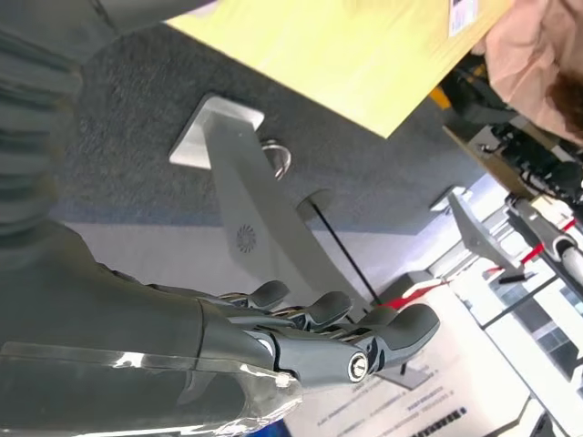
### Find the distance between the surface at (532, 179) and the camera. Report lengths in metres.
1.83

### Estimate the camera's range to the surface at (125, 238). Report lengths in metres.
1.93

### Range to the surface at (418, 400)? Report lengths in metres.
5.44

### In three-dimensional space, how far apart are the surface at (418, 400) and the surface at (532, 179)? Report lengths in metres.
4.62

